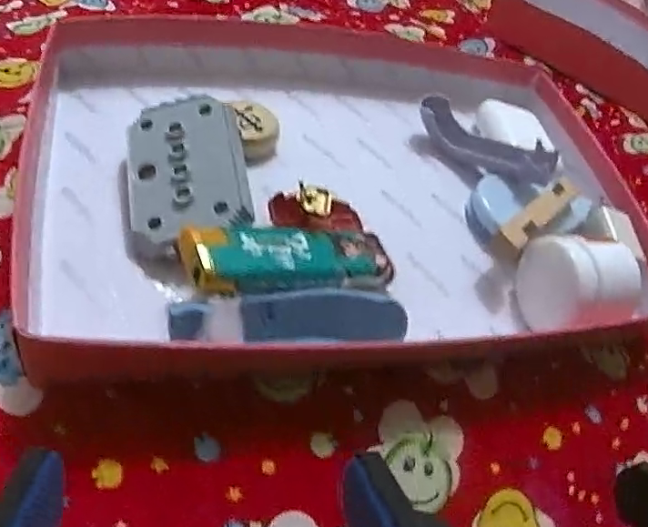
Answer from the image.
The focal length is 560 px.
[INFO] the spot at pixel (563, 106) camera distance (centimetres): 30
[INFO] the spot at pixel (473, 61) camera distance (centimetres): 30
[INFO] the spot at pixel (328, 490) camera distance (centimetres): 16
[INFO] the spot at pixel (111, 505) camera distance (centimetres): 14
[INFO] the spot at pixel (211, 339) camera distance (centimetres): 16
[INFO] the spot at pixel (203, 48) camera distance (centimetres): 26
